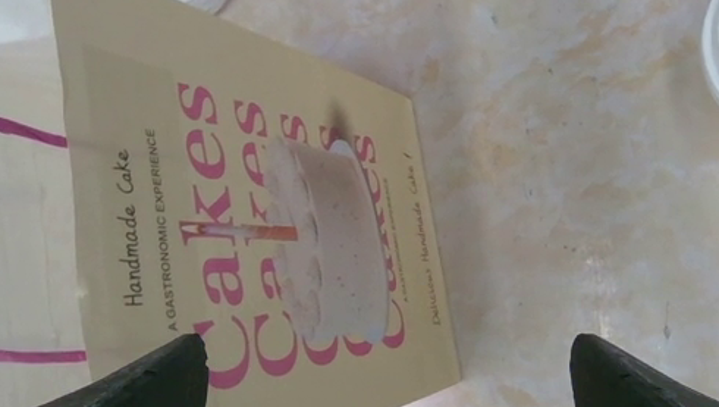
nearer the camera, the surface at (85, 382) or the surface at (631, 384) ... The surface at (631, 384).
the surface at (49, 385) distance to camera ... 23.1 centimetres.
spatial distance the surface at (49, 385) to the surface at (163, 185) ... 8.5 centimetres.
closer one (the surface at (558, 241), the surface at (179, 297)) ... The surface at (179, 297).
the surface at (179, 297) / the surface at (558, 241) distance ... 25.3 centimetres.
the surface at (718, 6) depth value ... 26.2 centimetres.
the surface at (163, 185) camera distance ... 26.1 centimetres.
